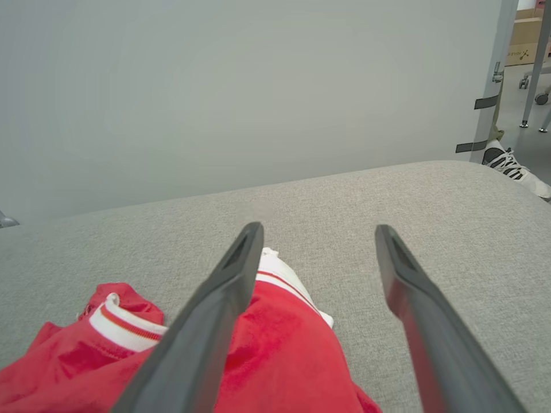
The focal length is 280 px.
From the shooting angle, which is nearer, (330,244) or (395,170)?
(330,244)

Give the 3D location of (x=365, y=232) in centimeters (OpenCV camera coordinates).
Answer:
(9.5, 2.7, 28.8)

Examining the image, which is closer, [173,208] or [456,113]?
[173,208]

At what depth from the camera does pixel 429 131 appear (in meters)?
0.545

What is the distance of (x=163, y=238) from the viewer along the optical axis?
0.344 metres

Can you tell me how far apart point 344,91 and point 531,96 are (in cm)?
132.8

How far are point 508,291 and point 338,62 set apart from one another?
440 millimetres

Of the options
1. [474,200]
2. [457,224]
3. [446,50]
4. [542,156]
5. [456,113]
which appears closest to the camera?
[457,224]

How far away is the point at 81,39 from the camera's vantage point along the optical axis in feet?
1.676

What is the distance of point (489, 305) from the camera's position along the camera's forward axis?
198mm

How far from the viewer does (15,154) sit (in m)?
0.669

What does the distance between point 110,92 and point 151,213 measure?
0.994 feet

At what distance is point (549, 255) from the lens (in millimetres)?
224

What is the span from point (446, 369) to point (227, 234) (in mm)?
287

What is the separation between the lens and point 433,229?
27.5 cm

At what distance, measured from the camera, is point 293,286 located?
8.01 inches

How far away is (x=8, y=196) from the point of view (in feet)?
2.446

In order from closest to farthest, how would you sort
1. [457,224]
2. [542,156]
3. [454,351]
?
[454,351], [457,224], [542,156]

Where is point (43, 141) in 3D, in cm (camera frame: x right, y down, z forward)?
(-49.4, -13.8, 64.3)

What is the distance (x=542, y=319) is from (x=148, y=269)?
1.134ft

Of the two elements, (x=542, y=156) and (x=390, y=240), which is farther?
(x=542, y=156)

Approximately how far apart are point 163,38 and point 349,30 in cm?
31.8

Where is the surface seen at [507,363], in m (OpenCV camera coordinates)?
(0.151, 0.104, 0.164)
